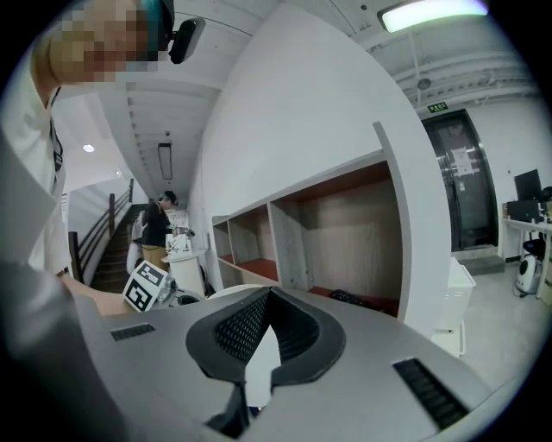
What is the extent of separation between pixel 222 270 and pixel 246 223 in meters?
0.433

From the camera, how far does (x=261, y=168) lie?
571 mm

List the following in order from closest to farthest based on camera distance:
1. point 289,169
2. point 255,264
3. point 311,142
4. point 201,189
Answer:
1. point 311,142
2. point 289,169
3. point 255,264
4. point 201,189

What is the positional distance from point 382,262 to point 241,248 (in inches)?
21.03

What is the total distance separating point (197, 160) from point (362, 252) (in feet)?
9.476

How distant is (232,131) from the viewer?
2.700ft

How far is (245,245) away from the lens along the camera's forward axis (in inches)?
23.76

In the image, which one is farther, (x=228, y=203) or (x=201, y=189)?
(x=201, y=189)

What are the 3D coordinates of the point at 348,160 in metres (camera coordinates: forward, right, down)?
(0.288, 0.185, -0.158)

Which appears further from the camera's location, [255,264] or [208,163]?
[208,163]

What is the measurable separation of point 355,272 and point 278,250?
0.210 meters

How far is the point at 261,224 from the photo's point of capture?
60.0cm

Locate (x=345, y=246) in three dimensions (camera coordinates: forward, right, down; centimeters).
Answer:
(31.3, 18.2, 6.3)

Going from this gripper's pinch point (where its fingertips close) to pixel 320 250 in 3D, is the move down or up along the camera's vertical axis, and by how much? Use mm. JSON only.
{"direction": "down", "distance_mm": 32}

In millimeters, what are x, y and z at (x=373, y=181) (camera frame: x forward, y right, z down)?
(232, 207, -86)

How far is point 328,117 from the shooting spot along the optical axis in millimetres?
306

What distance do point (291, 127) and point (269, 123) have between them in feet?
0.516

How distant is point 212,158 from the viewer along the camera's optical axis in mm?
1245

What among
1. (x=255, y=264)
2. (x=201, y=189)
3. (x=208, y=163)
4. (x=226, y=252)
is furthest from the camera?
(x=201, y=189)

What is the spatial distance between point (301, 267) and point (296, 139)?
0.420m

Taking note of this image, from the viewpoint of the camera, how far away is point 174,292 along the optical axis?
23.0cm

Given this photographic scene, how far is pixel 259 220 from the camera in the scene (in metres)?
0.614

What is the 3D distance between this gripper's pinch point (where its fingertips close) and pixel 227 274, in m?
0.846

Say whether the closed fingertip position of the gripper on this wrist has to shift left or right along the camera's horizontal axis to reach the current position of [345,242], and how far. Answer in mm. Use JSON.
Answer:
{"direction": "right", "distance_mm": 188}

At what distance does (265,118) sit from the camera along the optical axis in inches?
20.67

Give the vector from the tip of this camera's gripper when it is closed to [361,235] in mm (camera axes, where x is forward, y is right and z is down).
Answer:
(172, 214, -22)

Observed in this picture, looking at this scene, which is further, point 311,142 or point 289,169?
point 289,169
